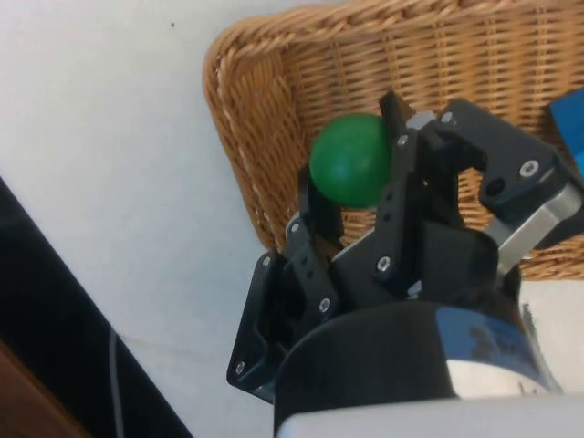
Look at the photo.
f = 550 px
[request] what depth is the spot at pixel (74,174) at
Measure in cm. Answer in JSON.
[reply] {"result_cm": 41.6}
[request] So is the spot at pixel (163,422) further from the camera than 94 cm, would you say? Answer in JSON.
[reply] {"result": false}
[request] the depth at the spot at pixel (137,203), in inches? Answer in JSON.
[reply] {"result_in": 16.8}
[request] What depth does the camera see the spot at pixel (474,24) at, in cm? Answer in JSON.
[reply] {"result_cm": 29.1}
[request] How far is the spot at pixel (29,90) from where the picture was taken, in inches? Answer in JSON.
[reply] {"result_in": 14.6}
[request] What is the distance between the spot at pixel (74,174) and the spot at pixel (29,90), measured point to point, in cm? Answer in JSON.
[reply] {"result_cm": 6.9}
